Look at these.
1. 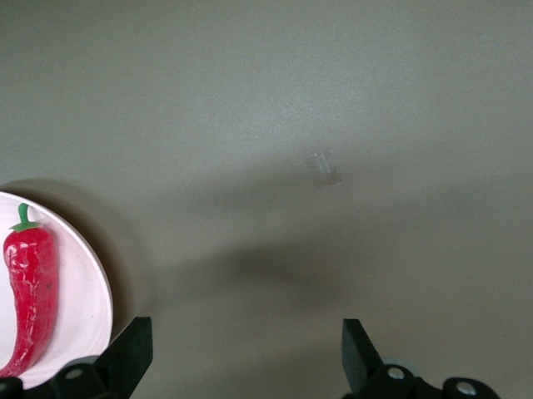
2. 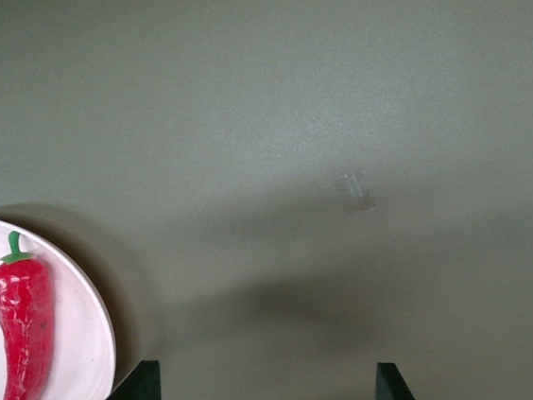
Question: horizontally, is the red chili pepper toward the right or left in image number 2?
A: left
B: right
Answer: A

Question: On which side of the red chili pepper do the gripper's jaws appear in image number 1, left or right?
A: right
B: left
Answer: A

